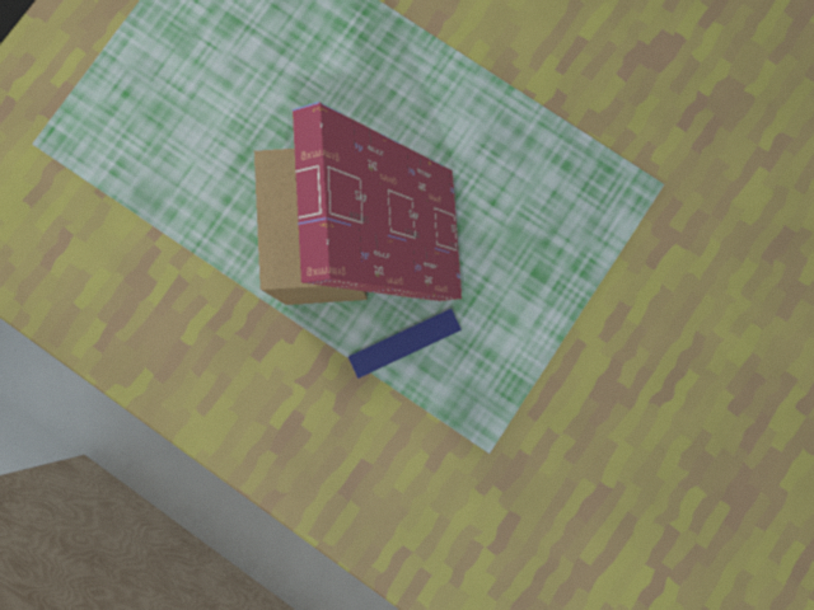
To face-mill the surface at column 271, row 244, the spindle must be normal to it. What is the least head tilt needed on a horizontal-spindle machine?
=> 90°
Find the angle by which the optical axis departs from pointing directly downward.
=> 6°
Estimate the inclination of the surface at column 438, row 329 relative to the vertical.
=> 90°
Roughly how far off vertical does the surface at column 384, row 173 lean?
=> 29°
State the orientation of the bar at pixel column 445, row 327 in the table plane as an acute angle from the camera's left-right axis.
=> 25°
